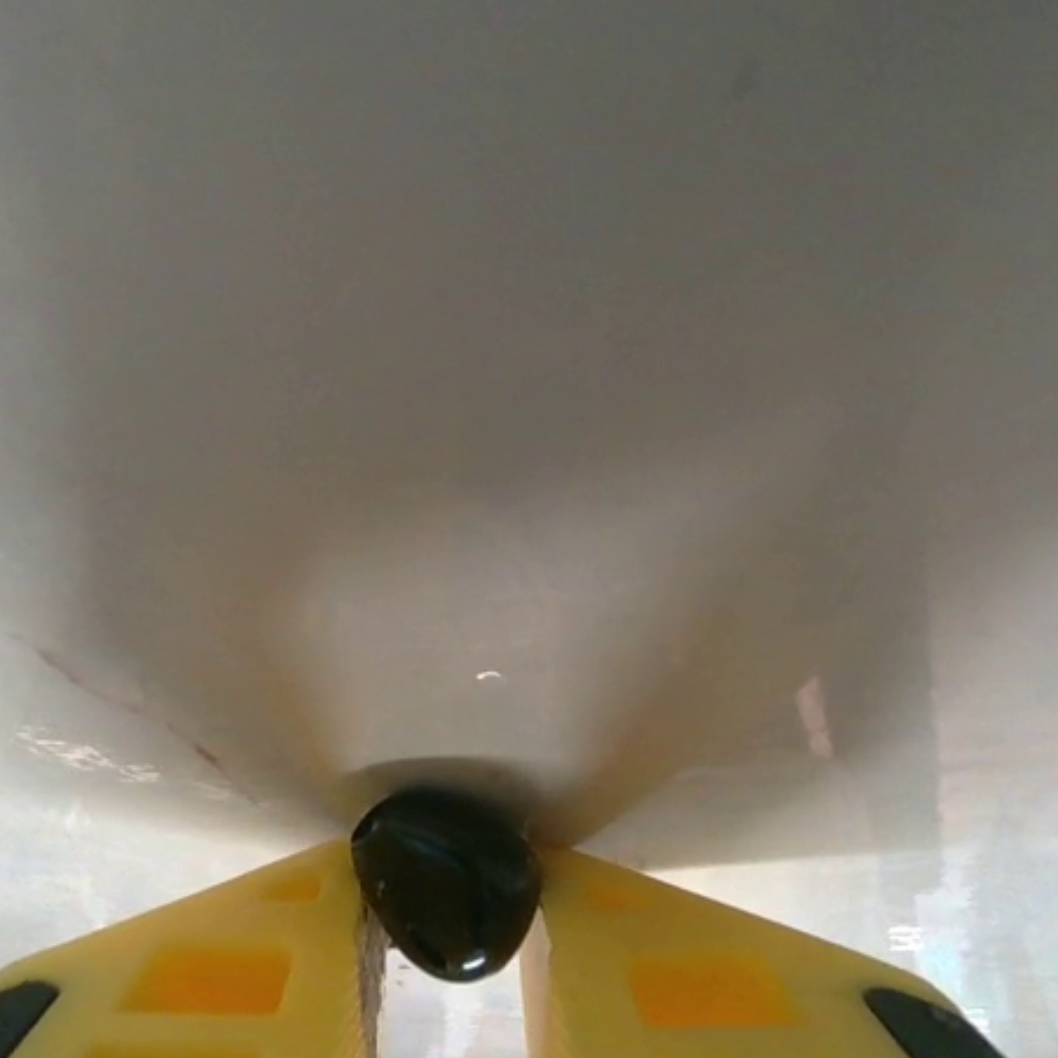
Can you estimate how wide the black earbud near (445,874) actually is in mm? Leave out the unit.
14
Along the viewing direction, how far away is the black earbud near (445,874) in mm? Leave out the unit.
74
